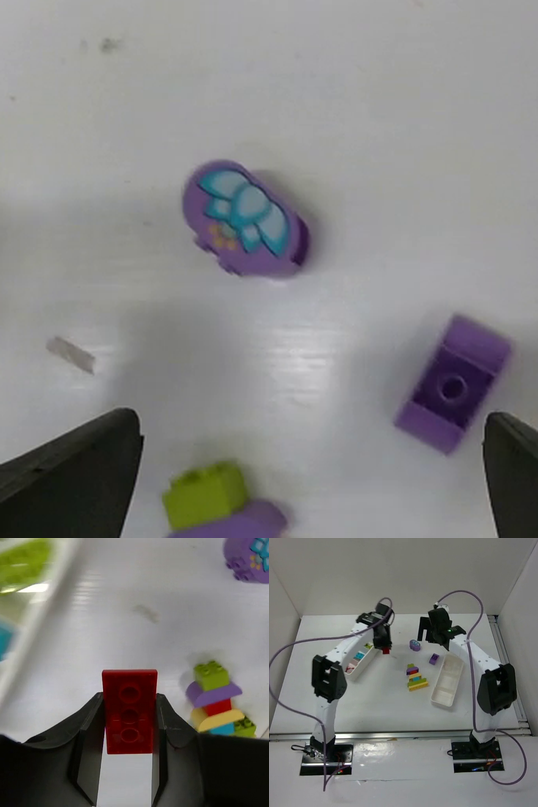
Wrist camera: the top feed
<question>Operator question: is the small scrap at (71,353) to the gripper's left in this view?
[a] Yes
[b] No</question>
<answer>[a]</answer>
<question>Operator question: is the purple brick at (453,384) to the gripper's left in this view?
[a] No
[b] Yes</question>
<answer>[a]</answer>
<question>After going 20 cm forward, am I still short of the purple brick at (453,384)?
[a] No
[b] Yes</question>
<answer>[a]</answer>
